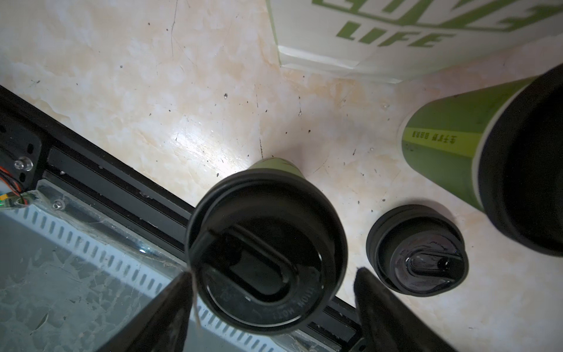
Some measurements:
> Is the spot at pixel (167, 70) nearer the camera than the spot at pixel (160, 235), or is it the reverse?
spot at pixel (167, 70)
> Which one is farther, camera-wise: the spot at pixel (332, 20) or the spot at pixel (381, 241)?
spot at pixel (381, 241)
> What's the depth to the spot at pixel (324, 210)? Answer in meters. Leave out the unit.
0.101
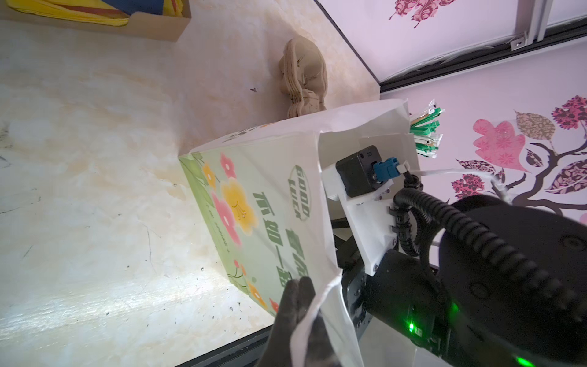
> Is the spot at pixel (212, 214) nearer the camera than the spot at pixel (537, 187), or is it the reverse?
spot at pixel (212, 214)
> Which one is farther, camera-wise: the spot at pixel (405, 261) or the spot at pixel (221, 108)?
spot at pixel (221, 108)
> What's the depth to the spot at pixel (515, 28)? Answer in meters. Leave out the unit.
0.586
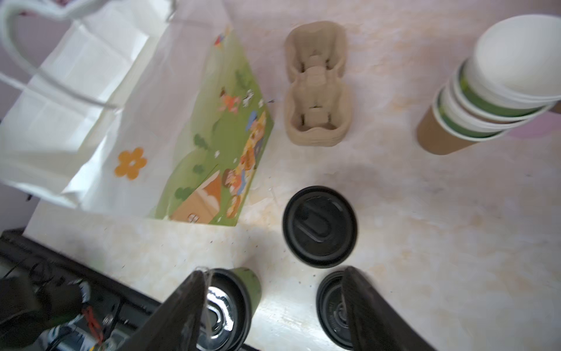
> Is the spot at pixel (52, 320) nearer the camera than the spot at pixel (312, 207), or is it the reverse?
spot at pixel (312, 207)
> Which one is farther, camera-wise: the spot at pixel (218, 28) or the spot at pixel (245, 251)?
spot at pixel (245, 251)
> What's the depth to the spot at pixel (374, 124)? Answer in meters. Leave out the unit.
0.368
